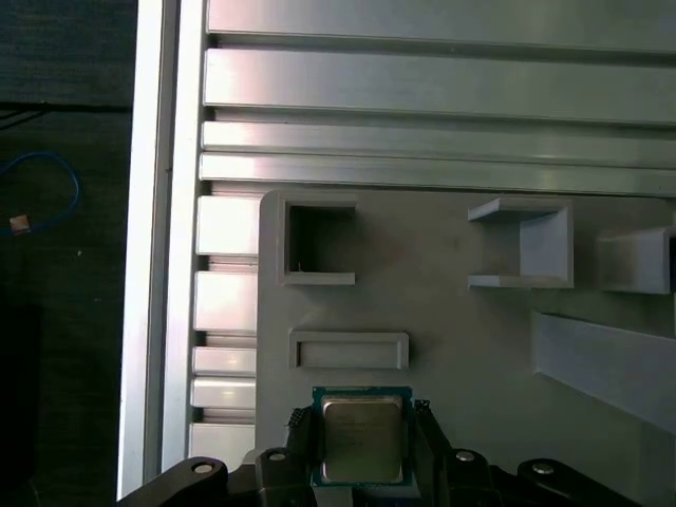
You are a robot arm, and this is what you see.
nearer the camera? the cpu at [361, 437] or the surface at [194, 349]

the cpu at [361, 437]

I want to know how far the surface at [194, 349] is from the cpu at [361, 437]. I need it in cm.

11.2 cm

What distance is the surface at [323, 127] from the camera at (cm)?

22.3 cm

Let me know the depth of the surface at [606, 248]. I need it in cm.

21.3 cm

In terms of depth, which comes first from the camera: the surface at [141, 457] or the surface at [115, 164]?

the surface at [141, 457]

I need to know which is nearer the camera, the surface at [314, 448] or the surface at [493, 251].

the surface at [314, 448]

